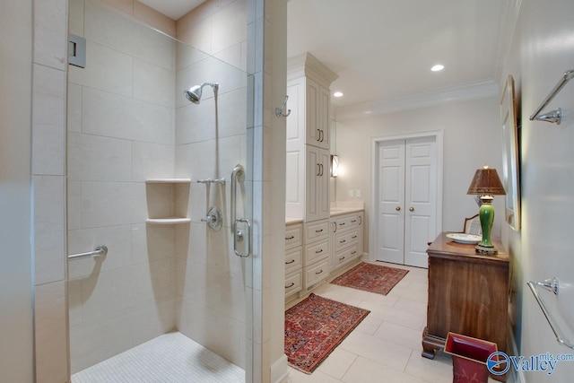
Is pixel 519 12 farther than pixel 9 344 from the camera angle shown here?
Yes

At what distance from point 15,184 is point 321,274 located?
3004mm

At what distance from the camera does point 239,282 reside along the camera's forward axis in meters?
1.72

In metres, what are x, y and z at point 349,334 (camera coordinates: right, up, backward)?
(0.55, -1.26, -2.31)

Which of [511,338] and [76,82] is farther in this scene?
[511,338]

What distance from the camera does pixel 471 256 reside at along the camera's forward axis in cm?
188

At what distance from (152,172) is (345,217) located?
9.31 feet

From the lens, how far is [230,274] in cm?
177

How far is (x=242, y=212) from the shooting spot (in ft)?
5.55

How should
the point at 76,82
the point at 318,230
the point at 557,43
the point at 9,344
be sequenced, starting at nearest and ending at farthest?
the point at 9,344 → the point at 557,43 → the point at 76,82 → the point at 318,230

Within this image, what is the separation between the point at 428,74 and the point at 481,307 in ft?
9.52

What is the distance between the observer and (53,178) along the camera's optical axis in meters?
0.83

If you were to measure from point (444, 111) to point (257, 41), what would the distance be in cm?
351

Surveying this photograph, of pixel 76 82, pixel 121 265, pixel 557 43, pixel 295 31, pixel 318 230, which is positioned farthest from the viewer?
pixel 318 230

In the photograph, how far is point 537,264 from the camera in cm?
130

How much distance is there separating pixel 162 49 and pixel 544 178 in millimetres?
2393

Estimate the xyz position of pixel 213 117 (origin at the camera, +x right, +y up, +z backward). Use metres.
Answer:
(-0.53, 0.53, -1.86)

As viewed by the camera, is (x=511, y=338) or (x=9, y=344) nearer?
(x=9, y=344)

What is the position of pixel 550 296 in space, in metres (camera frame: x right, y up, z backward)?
(1.04, -0.41, -1.03)

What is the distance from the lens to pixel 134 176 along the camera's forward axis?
6.09 ft

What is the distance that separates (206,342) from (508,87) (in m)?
2.95

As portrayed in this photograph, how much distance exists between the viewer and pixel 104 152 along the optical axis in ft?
5.58

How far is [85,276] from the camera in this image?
161cm
